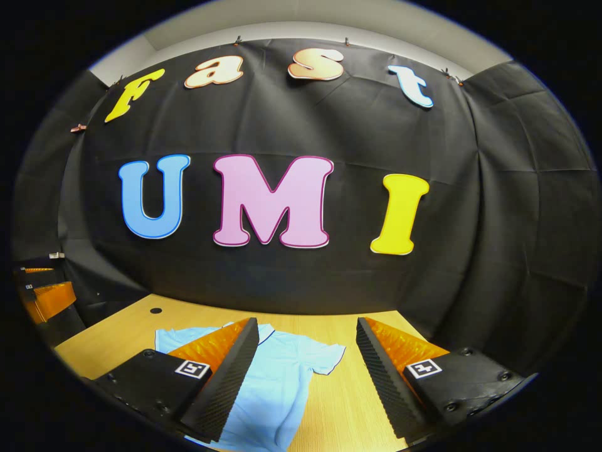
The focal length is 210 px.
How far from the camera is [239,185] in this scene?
56.5 centimetres

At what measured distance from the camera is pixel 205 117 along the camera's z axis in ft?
1.716

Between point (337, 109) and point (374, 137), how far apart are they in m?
0.163

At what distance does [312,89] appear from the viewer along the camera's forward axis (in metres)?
0.544

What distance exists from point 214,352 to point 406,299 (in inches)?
31.96

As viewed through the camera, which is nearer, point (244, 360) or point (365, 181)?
point (244, 360)

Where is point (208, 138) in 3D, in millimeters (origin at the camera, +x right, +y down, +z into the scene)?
(-295, -317, 536)

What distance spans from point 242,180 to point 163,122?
437mm

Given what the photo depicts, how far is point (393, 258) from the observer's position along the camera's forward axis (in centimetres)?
64.0

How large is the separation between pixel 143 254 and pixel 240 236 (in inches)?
16.94

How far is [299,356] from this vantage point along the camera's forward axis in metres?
0.444

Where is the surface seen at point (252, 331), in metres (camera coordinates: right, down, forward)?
(-0.036, 0.087, 0.126)

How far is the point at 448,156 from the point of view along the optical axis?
0.583 meters

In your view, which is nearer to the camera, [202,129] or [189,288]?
[202,129]

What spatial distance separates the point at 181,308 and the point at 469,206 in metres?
1.227

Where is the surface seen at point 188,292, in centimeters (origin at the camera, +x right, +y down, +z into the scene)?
(-44.9, 29.6, 66.6)

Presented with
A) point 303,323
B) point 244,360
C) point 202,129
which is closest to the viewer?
point 244,360

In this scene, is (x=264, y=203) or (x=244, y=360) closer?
(x=244, y=360)

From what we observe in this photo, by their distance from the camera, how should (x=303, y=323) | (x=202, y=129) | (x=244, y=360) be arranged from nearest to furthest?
(x=244, y=360) < (x=202, y=129) < (x=303, y=323)

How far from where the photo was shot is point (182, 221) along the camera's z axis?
0.570m

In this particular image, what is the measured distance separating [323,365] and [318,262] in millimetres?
360

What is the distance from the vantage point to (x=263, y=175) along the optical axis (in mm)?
570

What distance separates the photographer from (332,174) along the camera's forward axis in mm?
586
